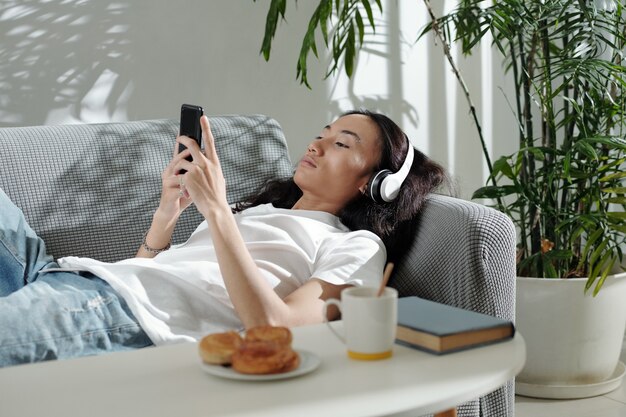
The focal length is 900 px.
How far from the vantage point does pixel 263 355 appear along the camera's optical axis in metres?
1.04

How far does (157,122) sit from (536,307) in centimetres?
112

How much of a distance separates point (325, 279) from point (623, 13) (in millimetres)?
1989

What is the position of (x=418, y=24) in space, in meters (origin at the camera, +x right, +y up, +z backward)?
(0.40, 0.69, -3.38)

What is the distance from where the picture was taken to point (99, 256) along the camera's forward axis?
82.0 inches

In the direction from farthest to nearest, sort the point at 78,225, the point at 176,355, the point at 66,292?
1. the point at 78,225
2. the point at 66,292
3. the point at 176,355

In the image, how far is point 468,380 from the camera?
40.9 inches

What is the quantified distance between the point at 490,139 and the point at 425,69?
43 centimetres

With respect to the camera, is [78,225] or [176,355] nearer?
[176,355]

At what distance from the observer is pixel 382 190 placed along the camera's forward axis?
1.88 m

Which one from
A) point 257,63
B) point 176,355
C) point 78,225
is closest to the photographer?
point 176,355

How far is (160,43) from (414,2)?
100 centimetres

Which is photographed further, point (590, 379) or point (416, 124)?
point (416, 124)

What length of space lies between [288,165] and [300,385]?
4.44 ft

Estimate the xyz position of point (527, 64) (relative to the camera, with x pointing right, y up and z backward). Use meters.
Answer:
(0.69, 0.46, -2.89)

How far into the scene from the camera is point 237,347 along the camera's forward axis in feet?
3.52

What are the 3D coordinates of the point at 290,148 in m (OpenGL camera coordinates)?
(-0.08, 0.22, -3.22)

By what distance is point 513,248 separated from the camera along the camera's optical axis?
5.74 ft

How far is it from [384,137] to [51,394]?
1148 mm

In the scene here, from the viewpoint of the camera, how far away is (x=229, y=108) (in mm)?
3080

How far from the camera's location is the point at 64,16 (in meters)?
2.78

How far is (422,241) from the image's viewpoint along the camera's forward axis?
6.19 feet

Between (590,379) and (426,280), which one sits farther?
(590,379)
